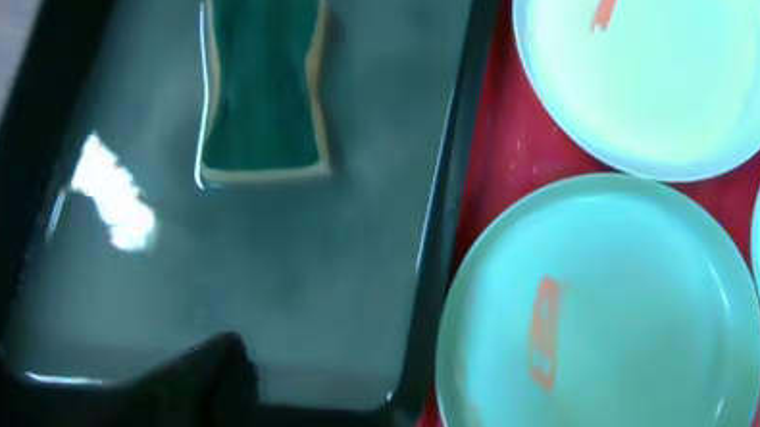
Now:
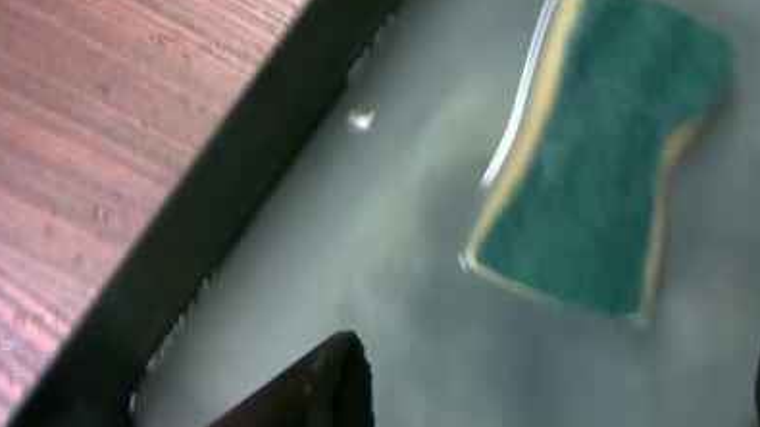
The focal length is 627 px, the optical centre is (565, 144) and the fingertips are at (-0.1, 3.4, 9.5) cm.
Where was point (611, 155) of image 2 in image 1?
[264, 77]
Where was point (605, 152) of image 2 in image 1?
[259, 78]
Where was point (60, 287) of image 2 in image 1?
out of view
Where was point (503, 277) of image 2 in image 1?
[225, 172]
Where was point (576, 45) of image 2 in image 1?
[219, 25]
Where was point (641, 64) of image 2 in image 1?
[262, 23]
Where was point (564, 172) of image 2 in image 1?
[240, 98]
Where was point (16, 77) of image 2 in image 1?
out of view
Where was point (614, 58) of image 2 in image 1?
[245, 25]
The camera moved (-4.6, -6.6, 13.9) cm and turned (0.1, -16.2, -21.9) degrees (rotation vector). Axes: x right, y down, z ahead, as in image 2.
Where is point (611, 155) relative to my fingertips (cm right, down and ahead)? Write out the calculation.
Match in image 1: (264, 77)
Lens distortion: small
With the camera's turn undone = (264, 77) rotated by (-0.1, 16.2, 21.9) degrees = (498, 16)
Disparity in y = 16 - 155 = -139 px
Pixels from centre = 16 - 144 = -128 px
Depth = (focal length × move down - pixels from centre × move ahead) / disparity = (627 × (-6.6) - (-128) × 13.9) / (-139) = (-4138.2 - (-1779.2)) / (-139) = -2359 / (-139) = 17.0 cm
Right of the camera = (x - centre x) × depth / focal length = (611 - 565) × 17.0 / 627 = 1.2 cm
Down from the camera = (y - centre y) × depth / focal length = (155 - 144) × 17.0 / 627 = 0.3 cm
Offset = (right, down, depth) - fingertips = (1.2, 0.3, 17.0) - (-0.1, 3.4, 9.5) = (1.3, -3.1, 7.5) cm
Would closing now pinch that exact spot? no
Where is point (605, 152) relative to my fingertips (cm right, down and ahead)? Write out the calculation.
Match in image 1: (259, 78)
Lens distortion: small
With the camera's turn undone = (259, 78) rotated by (-0.1, 16.2, 21.9) degrees = (494, 16)
Disparity in y = 16 - 152 = -136 px
Pixels from centre = 16 - 144 = -128 px
Depth = (focal length × move down - pixels from centre × move ahead) / disparity = (627 × (-6.6) - (-128) × 13.9) / (-136) = (-4138.2 - (-1779.2)) / (-136) = -2359 / (-136) = 17.3 cm
Right of the camera = (x - centre x) × depth / focal length = (605 - 565) × 17.3 / 627 = 1.1 cm
Down from the camera = (y - centre y) × depth / focal length = (152 - 144) × 17.3 / 627 = 0.2 cm
Offset = (right, down, depth) - fingertips = (1.1, 0.2, 17.3) - (-0.1, 3.4, 9.5) = (1.2, -3.2, 7.8) cm
Would closing now pinch that exact spot? no
